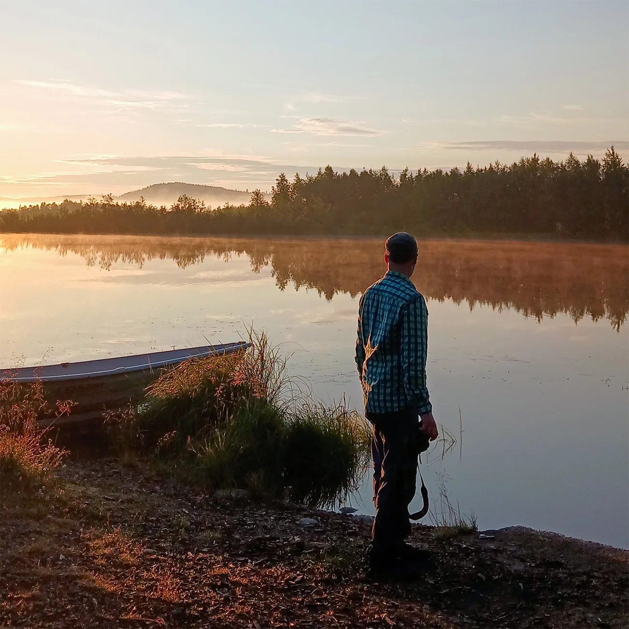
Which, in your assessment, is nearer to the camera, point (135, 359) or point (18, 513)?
point (18, 513)

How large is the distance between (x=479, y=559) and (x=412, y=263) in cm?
215

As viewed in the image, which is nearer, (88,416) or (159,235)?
(88,416)

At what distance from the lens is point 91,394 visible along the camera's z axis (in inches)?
350

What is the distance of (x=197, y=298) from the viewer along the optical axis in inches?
854

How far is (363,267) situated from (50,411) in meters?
25.2

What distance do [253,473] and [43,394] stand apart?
9.30 ft

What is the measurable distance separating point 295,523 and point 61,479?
2.01 metres

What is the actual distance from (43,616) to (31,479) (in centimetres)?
213

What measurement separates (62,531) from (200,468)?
2279 millimetres

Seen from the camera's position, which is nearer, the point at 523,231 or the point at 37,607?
the point at 37,607

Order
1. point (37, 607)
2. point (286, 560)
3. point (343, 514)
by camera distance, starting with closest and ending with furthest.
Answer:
point (37, 607) → point (286, 560) → point (343, 514)

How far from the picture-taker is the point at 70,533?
16.6 feet

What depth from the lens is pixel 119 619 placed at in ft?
12.7

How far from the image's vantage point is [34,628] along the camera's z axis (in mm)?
3721

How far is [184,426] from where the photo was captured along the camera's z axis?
27.7 ft

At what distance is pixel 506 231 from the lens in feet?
187

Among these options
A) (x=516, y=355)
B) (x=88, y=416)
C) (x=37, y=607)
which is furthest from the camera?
(x=516, y=355)

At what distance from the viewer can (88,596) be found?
161 inches

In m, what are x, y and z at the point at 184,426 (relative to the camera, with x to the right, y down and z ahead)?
(-1.42, 1.23, 8.43)

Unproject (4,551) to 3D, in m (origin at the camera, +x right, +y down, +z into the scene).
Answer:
(-1.83, 1.40, 4.55)

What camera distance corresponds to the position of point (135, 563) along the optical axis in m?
4.66

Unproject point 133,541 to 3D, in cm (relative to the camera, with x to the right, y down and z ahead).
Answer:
(-119, 150, 509)
